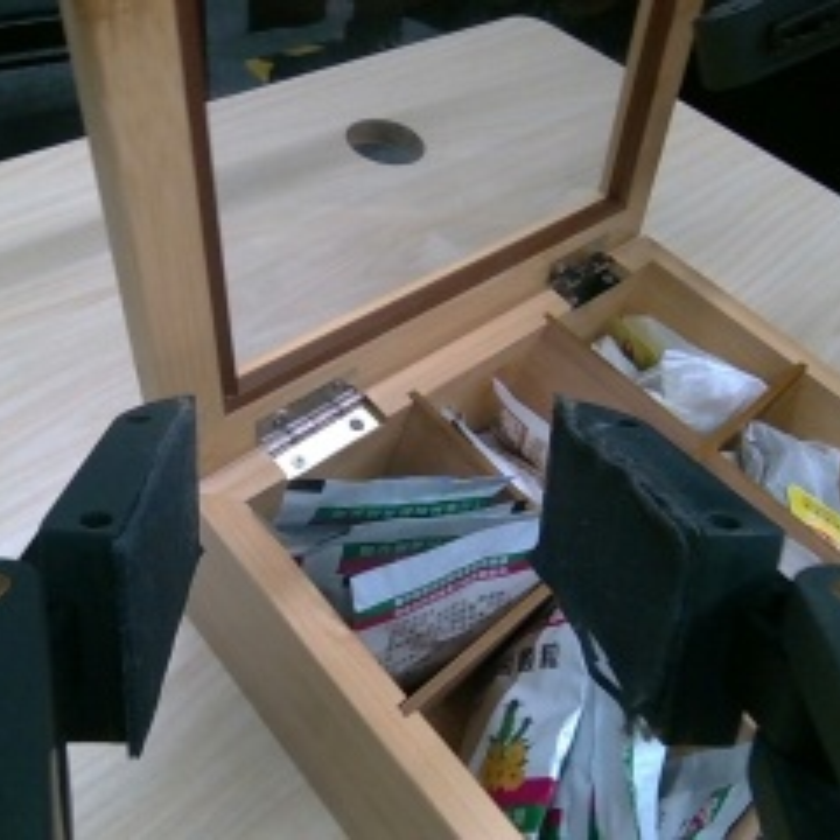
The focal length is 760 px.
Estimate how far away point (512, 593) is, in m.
0.21
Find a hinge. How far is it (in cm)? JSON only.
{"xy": [330, 418], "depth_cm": 23.1}
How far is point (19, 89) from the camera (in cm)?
150.4
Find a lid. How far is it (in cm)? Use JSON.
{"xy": [351, 204], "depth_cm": 22.2}
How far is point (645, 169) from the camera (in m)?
0.30
